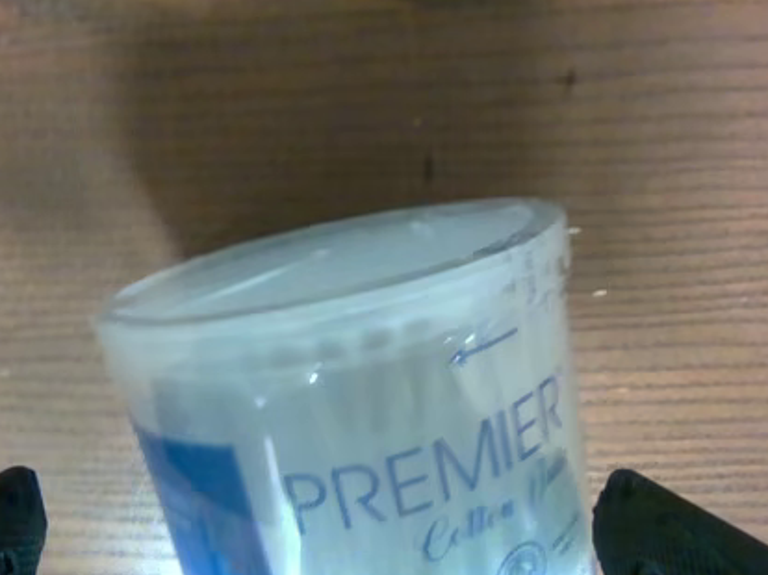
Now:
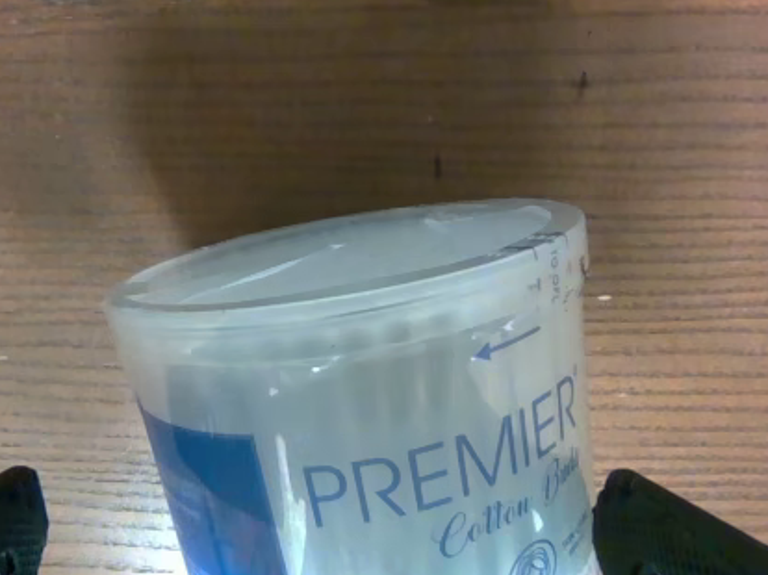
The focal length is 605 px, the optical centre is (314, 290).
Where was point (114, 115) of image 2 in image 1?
[105, 131]
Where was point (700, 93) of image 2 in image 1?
[689, 85]
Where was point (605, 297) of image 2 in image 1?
[601, 292]
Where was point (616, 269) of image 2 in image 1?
[611, 264]
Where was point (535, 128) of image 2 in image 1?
[524, 127]
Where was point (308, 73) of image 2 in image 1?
[296, 81]
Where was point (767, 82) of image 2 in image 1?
[756, 71]
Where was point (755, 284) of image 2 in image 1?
[754, 274]
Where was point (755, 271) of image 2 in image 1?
[753, 261]
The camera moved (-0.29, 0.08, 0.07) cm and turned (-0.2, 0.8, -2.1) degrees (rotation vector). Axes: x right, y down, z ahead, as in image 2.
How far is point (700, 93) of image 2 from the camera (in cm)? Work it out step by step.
Match in image 1: (689, 85)
Lens distortion: small
With the camera's turn undone = (689, 85) rotated by (0.2, -0.8, 2.1) degrees = (685, 98)
Shift in x = 685 - 700 = -15 px
Pixels from centre = 685 - 314 = 371 px
Depth = (focal length × move right - pixels from centre × move ahead) / shift = (605 × (-0.29) - 371 × 0.07) / (-15) = (-175.45 - 25.97) / (-15) = -201.42 / (-15) = 13.4 cm
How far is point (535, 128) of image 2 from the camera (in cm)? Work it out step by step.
Match in image 1: (524, 127)
Lens distortion: small
With the camera's turn undone = (524, 127) rotated by (0.2, -0.8, 2.1) degrees = (521, 133)
Shift in x = 521 - 535 = -14 px
Pixels from centre = 521 - 314 = 207 px
Depth = (focal length × move right - pixels from centre × move ahead) / shift = (605 × (-0.29) - 207 × 0.07) / (-14) = (-175.45 - 14.49) / (-14) = -189.94 / (-14) = 13.6 cm
